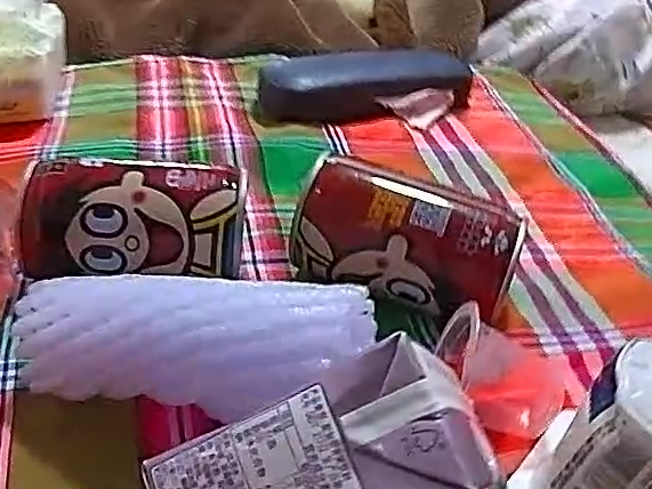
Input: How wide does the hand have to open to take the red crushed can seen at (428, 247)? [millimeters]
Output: 45 millimeters
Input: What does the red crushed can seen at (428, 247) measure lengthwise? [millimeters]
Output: 83 millimeters
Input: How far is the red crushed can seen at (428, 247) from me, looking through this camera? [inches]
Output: 9.9 inches
